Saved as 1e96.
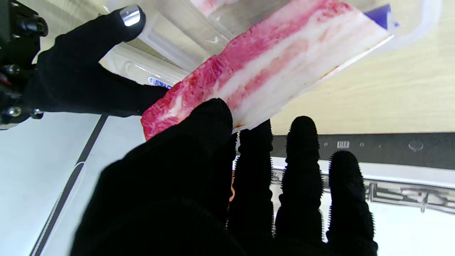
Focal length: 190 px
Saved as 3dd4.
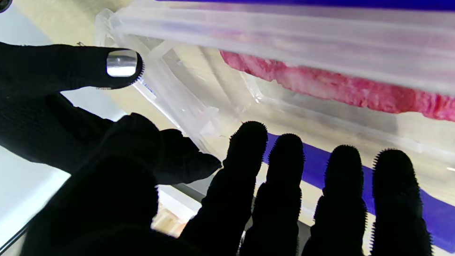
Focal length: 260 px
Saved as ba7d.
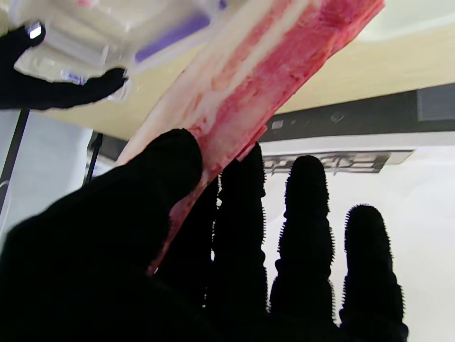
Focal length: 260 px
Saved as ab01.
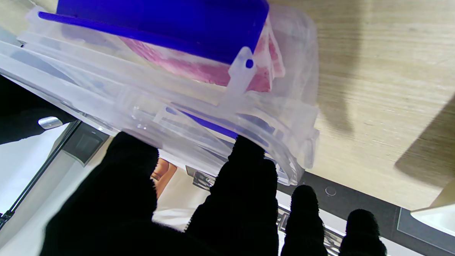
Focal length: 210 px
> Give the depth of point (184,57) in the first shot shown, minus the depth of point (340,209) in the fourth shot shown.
-0.139 m.
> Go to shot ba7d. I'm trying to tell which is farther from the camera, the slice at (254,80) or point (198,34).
Point (198,34).
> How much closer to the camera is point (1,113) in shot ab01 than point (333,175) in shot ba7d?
0.275 m.
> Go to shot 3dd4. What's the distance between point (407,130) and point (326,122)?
~0.053 m.
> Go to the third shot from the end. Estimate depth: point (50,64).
~0.129 m.
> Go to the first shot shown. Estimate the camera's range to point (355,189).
~0.108 m.
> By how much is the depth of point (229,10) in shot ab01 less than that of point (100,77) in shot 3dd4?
0.046 m.
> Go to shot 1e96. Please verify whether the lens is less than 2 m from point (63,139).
Yes.
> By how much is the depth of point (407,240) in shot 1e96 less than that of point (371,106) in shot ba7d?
0.157 m.
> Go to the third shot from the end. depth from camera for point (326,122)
~0.186 m.
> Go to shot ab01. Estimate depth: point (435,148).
~0.145 m.
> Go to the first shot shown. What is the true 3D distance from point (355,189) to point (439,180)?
~0.376 m.
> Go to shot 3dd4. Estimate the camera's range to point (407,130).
~0.145 m.
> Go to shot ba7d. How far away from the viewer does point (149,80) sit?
~0.477 m.
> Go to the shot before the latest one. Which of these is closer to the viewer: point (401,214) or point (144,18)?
Point (144,18).
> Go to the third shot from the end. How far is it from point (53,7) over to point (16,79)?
~0.308 m.
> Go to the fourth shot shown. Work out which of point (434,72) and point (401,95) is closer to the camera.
Point (434,72).
